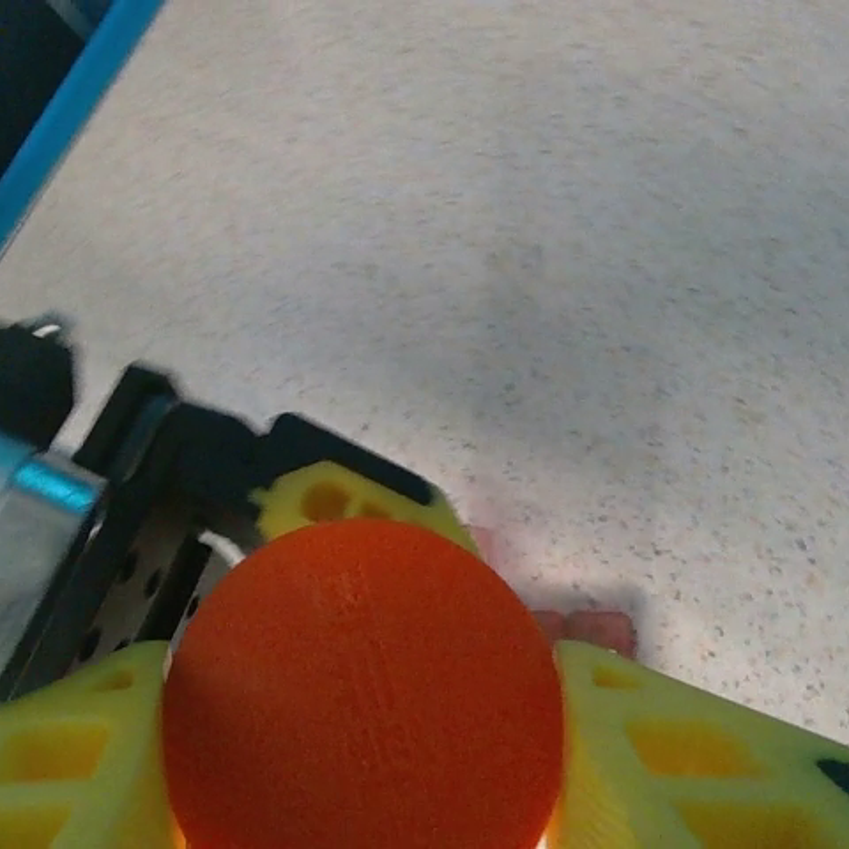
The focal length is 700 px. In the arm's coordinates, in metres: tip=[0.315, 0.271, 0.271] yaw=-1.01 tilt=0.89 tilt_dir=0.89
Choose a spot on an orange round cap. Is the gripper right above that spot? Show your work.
Orange round cap: at (363, 690)
Where the gripper would land: (366, 688)
Gap right in the picture ~ 0.008 m
Gap up in the picture ~ 0.000 m
Picture right, in the arm's axes = (cos(yaw), sin(yaw)) = (cos(-1.01), sin(-1.01)) = (0.532, -0.847)
Picture up, in the arm's axes = (-sin(yaw), cos(yaw)) = (0.847, 0.532)
Move = gap right * picture right + gap up * picture up = 0.008 * (0.532, -0.847) + 0.000 * (0.847, 0.532) = (0.004, -0.007) m
New position = tip + move = (0.315, 0.271) + (0.004, -0.007) = (0.319, 0.264) m
Length of the move = sqrt(0.004**2 + (-0.007)**2) = 0.008 m
Lined up (within 0.02 m)? 0.008 < 0.02, so yes
